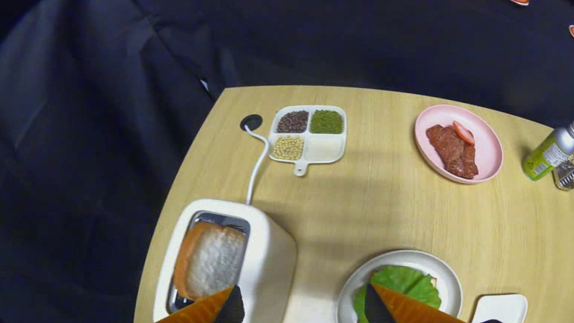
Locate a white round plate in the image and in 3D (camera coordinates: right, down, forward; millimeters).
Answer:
[450,286], at (256, 215, 266)

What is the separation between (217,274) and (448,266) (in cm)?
32.9

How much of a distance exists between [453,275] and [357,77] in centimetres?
65.4

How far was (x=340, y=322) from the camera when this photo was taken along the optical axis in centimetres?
27.7

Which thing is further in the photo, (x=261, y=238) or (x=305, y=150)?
(x=305, y=150)

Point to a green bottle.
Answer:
(549,152)

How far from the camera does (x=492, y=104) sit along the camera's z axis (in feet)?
1.655

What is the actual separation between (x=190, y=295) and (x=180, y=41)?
90.5cm

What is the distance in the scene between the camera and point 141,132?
823 millimetres

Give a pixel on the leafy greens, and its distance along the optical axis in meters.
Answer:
(407, 283), 0.285 meters

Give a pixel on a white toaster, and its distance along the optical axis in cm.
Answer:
(261,264), 22.3 cm

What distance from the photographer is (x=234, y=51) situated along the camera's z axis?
810 mm

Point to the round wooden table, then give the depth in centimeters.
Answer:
(371, 212), 39.7 centimeters

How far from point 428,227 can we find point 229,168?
0.427 m

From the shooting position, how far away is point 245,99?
2.213ft

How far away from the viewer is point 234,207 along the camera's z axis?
0.269 meters

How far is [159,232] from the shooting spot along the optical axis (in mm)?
473

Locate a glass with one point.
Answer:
(571,174)

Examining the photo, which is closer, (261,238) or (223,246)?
(223,246)

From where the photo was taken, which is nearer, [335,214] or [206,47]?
[335,214]

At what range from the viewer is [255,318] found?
0.203 metres

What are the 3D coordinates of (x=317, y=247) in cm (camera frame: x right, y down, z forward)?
(5.0, 16.4, 38.1)

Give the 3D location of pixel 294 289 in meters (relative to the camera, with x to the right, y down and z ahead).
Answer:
(0.009, 0.236, 0.343)
